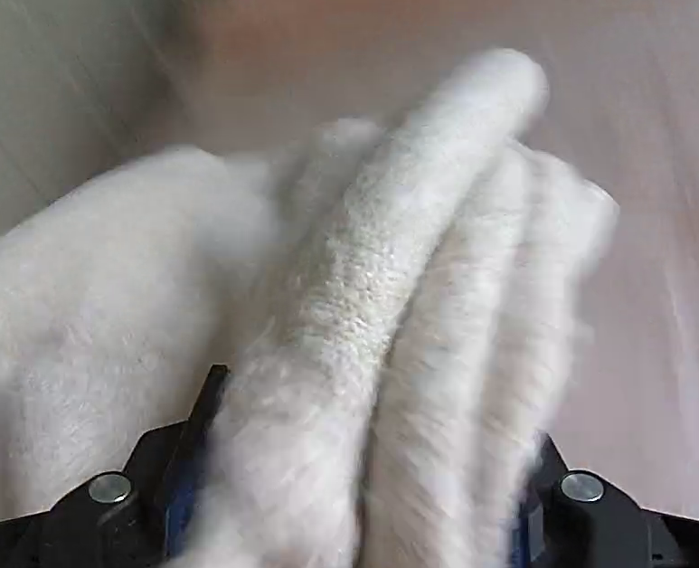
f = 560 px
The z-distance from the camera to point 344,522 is 3.3 inches.
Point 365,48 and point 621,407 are 29.2 inches apart.
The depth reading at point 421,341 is 3.8 inches.
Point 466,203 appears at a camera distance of 4.6 inches.
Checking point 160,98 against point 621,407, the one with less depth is point 621,407.
